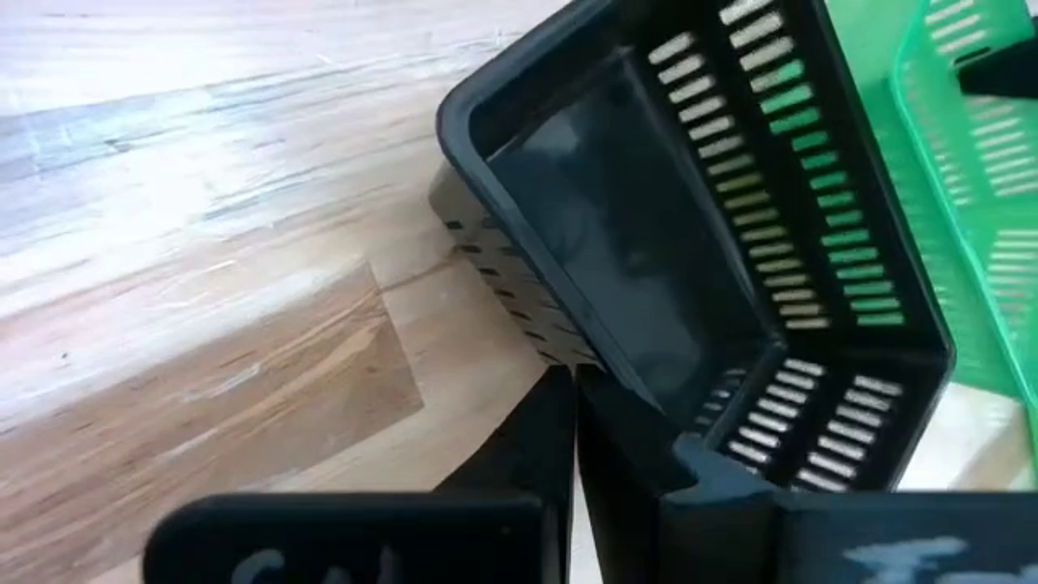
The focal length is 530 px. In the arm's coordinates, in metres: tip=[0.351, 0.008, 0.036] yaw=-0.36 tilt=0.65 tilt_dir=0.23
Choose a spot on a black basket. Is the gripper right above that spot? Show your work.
Black basket: pixel (651, 244)
Spot straight below the gripper: (480, 366)
Offset right in the picture ≈ 0.052 m
Offset up in the picture ≈ 0.035 m
Picture right, in the arm's axes = (cos(yaw), sin(yaw)) = (cos(-0.36), sin(-0.36)) = (0.936, -0.352)
Picture up, in the arm's axes = (-sin(yaw), cos(yaw)) = (0.352, 0.936)
Move = offset right · picture right + offset up · picture up = 0.052 · (0.936, -0.352) + 0.035 · (0.352, 0.936) = (0.061, 0.014) m
Target = tip + move = (0.351, 0.008) + (0.061, 0.014) = (0.412, 0.022) m
Length of the move = √(0.061² + 0.014²) = 0.063 m
Lined up (within 0.02 m)? 0.063 ≥ 0.02, so no
